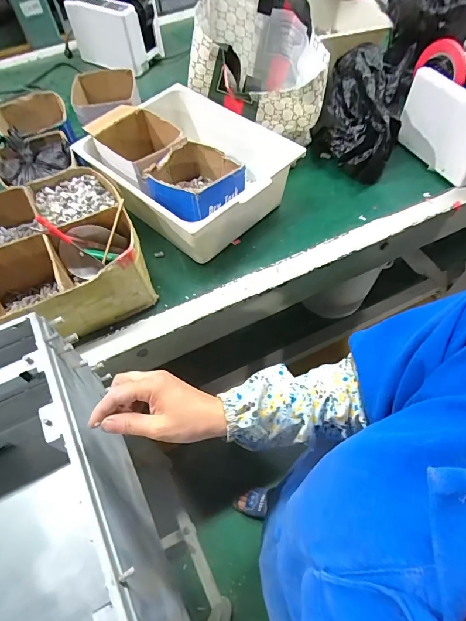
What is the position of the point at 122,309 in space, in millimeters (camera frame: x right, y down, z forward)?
(-190, 2, 623)

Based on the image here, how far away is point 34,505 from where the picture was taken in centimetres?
49.2

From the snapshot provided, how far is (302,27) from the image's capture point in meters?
0.787

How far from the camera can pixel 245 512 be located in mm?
1136

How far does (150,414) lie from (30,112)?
837 mm

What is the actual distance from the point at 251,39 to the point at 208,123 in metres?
0.213

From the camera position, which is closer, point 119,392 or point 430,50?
point 119,392

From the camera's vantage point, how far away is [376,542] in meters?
0.199

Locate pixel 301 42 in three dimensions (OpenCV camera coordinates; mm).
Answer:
(141, -549, 803)

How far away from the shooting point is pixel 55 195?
681 millimetres

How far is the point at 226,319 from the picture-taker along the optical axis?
677mm

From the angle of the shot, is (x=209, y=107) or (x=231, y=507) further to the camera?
(x=231, y=507)

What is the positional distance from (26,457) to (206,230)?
46.8 centimetres

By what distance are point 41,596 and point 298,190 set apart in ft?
2.715

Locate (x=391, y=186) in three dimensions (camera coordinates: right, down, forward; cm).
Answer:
(33.9, -26.0, 81.0)

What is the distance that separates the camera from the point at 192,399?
1.099 feet

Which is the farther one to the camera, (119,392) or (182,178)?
(182,178)

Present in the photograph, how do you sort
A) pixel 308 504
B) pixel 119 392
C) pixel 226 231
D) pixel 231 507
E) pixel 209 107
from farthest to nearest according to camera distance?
pixel 231 507 → pixel 209 107 → pixel 226 231 → pixel 119 392 → pixel 308 504

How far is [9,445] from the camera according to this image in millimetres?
533

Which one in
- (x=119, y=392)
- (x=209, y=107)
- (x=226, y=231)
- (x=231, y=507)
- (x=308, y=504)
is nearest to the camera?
(x=308, y=504)

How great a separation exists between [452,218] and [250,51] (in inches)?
23.07

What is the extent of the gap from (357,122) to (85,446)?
0.820m

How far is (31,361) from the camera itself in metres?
0.391
